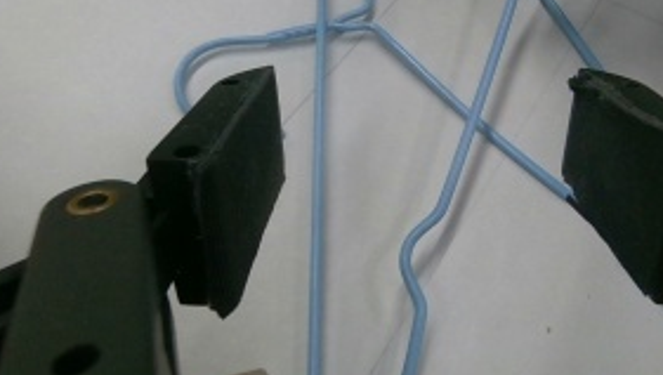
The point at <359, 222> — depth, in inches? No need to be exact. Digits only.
8

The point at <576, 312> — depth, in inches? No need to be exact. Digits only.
7

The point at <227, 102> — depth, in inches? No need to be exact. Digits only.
4

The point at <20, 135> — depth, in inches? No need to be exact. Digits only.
9

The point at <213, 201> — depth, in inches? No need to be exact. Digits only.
3

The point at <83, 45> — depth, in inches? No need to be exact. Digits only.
10

